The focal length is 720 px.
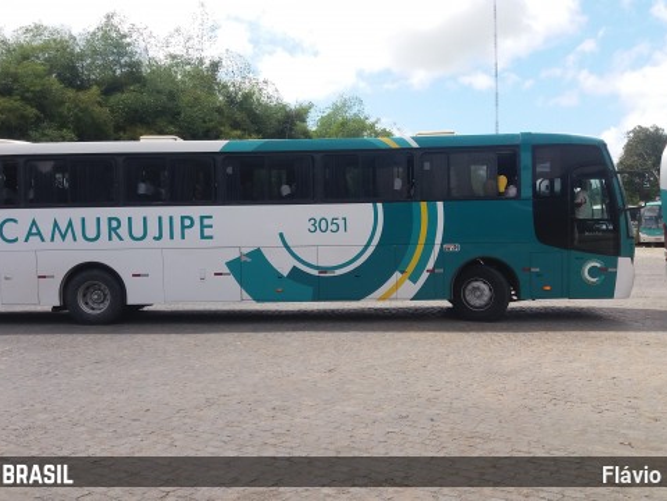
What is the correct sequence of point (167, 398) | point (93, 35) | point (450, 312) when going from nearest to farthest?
point (167, 398)
point (450, 312)
point (93, 35)

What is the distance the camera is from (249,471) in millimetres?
5145

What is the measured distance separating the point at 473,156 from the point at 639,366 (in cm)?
511

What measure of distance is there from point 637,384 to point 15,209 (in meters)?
10.4

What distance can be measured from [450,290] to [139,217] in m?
5.67

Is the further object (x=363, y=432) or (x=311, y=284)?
(x=311, y=284)

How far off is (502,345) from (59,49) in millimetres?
23517

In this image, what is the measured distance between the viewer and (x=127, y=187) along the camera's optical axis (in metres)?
12.7

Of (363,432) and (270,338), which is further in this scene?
(270,338)

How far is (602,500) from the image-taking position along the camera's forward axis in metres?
4.64

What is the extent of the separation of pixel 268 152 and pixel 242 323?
3159mm

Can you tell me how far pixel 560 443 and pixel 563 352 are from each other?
13.9ft

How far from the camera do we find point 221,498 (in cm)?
464

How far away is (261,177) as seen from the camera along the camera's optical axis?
42.0 ft

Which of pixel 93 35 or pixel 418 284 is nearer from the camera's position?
pixel 418 284

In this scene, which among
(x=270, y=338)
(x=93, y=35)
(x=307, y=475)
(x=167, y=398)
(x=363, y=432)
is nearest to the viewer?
(x=307, y=475)

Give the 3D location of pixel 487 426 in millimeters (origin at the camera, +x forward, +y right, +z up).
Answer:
(6260, 1328, -1522)

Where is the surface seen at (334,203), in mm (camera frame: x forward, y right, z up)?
(12720, 10, 825)

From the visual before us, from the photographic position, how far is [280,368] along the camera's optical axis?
8872mm

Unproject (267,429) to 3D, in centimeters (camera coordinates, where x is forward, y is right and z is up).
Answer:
(617, -57, -154)

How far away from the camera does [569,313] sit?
13.9m

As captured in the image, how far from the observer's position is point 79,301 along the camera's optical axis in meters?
12.7

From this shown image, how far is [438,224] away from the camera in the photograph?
497 inches
